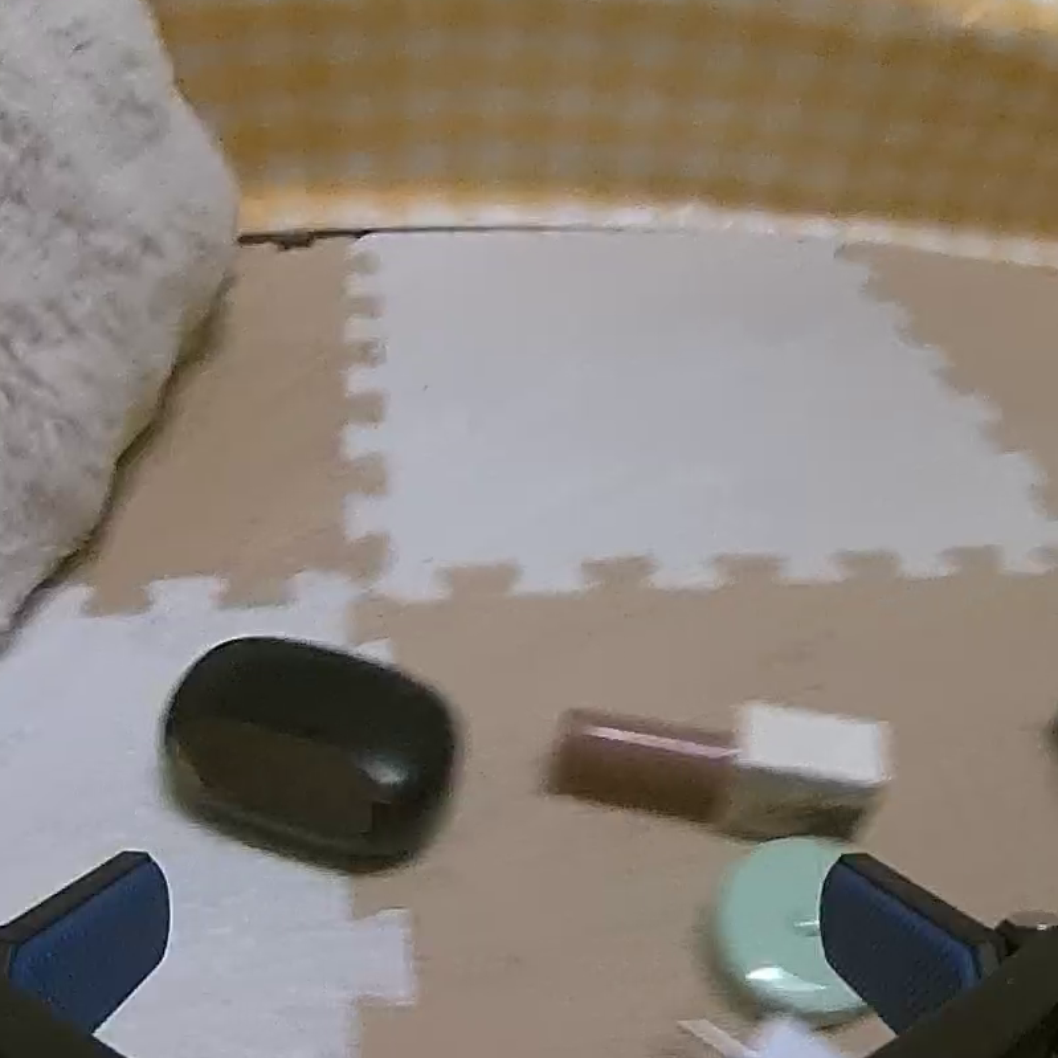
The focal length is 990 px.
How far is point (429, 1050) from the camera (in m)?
0.214
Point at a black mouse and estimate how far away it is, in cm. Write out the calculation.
Position in the image: (301, 743)
Endpoints: (171, 700), (445, 792)
Size in the image = sqrt((445 - 171)^2 + (792 - 700)^2) = 289 px
Physical size ≈ 7.5 cm
Distance from the camera = focal length * physical size / size in the image = 990 * 7.5 / 289 = 25.7 cm
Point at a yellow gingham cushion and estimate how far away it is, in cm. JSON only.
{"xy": [419, 20], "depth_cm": 43.0}
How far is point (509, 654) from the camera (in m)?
0.304
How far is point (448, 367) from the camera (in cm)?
42.2
